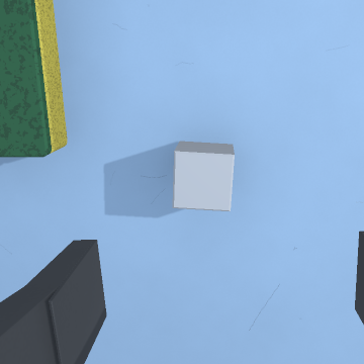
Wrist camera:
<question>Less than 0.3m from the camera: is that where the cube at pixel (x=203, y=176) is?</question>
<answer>yes</answer>
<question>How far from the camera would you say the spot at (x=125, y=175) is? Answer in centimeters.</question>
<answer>22.5cm</answer>
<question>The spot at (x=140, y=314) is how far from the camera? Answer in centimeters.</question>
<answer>24.8cm</answer>
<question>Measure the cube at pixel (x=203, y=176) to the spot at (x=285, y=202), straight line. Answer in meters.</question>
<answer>0.057m</answer>
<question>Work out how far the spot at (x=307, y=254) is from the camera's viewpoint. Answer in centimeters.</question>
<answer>22.8cm</answer>
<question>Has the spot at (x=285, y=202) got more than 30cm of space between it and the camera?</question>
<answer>no</answer>
